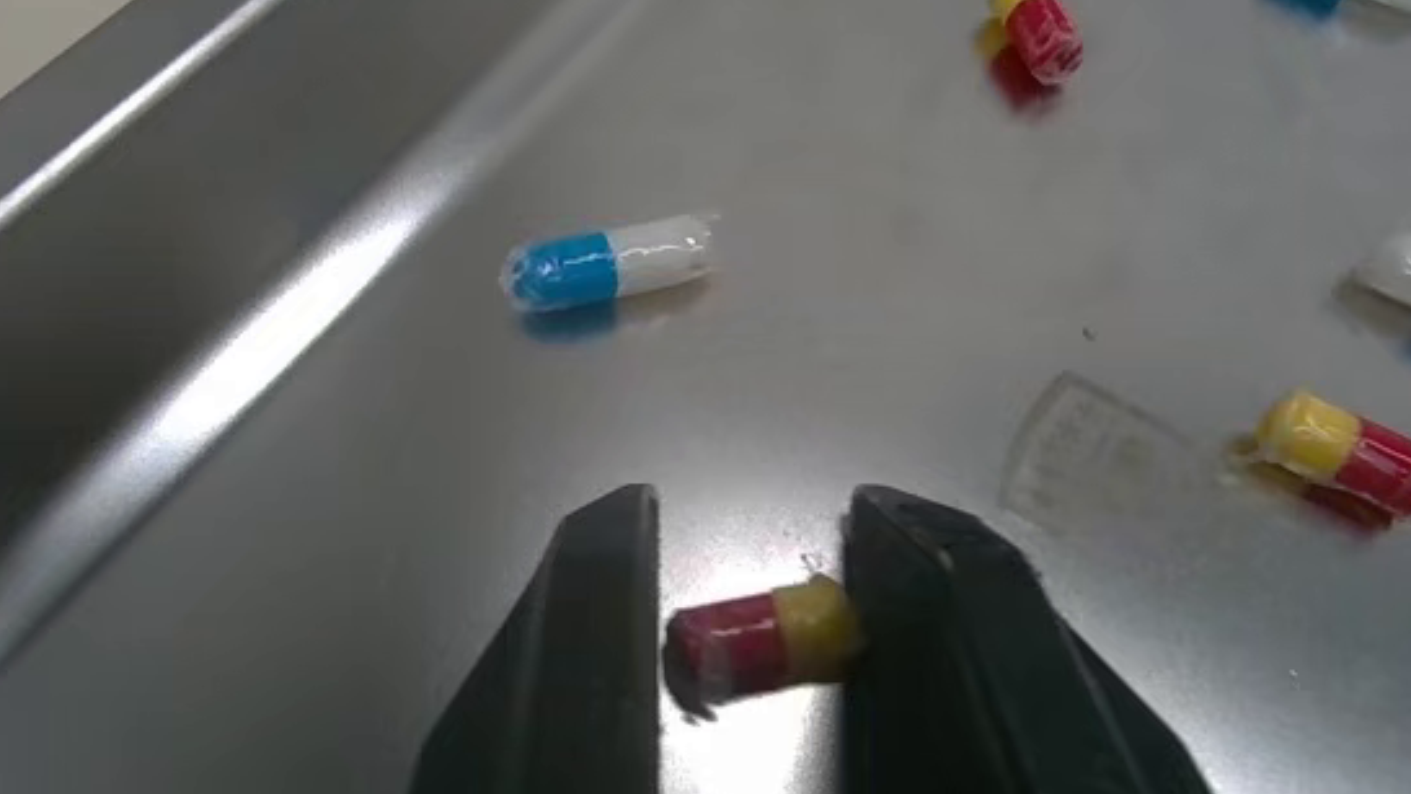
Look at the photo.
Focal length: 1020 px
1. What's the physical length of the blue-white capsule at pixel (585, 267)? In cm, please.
2.4 centimeters
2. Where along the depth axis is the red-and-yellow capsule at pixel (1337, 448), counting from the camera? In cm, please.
10.4 centimeters
